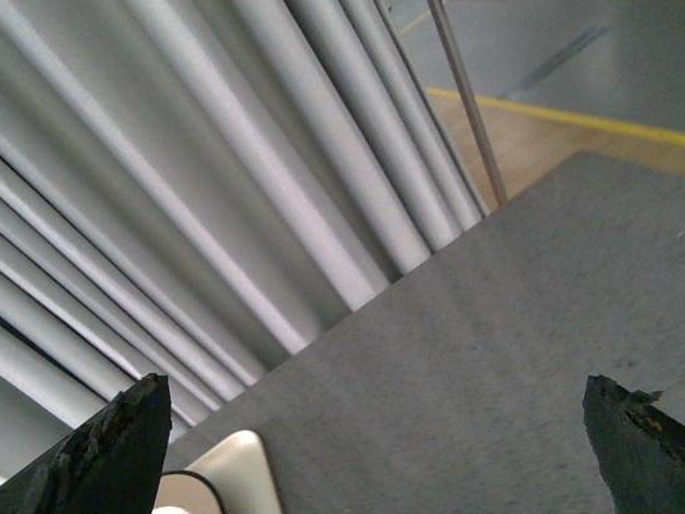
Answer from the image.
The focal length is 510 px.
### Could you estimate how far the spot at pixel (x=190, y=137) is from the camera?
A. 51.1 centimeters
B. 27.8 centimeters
A.

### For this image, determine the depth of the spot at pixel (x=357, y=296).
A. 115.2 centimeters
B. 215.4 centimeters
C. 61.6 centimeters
C.

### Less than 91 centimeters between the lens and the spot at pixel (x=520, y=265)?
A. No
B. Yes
B.

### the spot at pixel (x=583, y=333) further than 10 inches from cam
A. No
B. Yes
B.

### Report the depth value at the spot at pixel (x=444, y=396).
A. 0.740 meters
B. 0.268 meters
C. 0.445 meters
C.

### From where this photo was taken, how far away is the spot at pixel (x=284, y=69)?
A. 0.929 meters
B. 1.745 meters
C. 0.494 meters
C.

